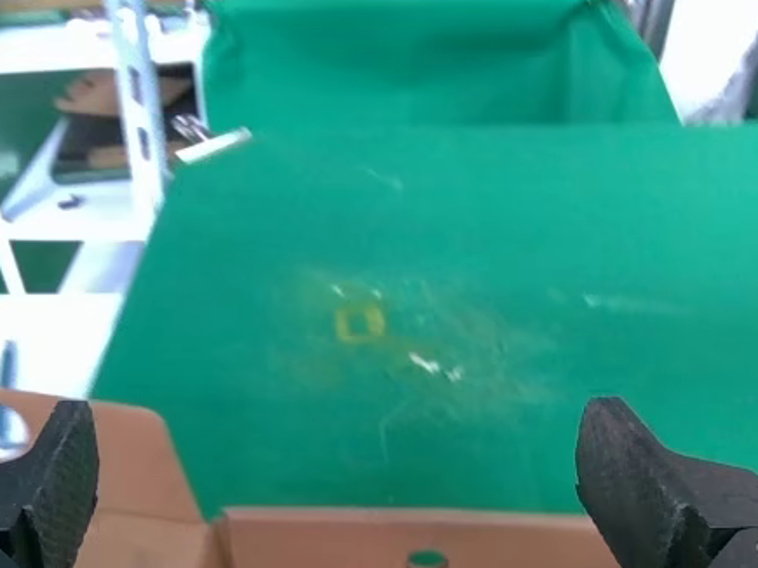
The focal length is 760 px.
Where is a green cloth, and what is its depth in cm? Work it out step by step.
Pixel: (370, 33)
Edges: (212, 39), (632, 30)
Size in pixels = sqrt((632 - 212)^2 + (39 - 30)^2) = 420 px
True size ≈ 58.5 cm
Distance from the camera = focal length * true size / size in pixels = 760 * 58.5 / 420 = 105.9 cm
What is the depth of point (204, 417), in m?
0.422
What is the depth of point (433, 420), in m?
0.414
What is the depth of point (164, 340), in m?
0.473
